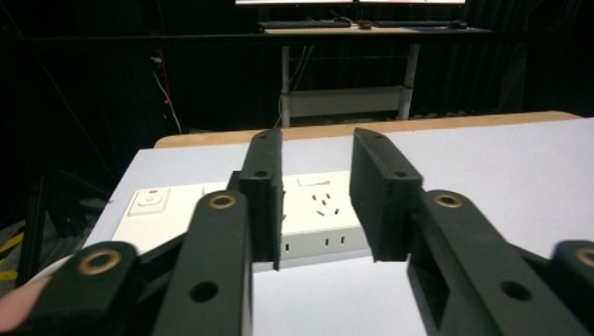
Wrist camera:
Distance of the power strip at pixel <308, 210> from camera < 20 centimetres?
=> no
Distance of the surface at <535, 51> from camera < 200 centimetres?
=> yes
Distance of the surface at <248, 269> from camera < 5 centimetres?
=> no
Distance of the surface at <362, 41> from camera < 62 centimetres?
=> no
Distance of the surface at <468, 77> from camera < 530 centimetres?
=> yes
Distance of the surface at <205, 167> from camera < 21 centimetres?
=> no
